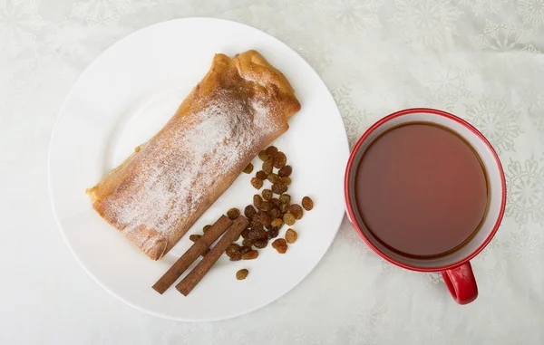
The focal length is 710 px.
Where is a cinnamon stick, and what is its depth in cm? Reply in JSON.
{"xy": [192, 254], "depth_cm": 49.2}
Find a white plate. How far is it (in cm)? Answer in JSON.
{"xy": [141, 113], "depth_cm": 50.1}
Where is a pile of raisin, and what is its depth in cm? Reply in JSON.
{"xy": [267, 210], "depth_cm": 49.5}
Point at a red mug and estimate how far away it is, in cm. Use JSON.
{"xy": [488, 227], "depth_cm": 42.9}
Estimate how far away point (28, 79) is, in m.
0.523
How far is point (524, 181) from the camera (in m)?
0.524
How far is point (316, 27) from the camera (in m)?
0.521
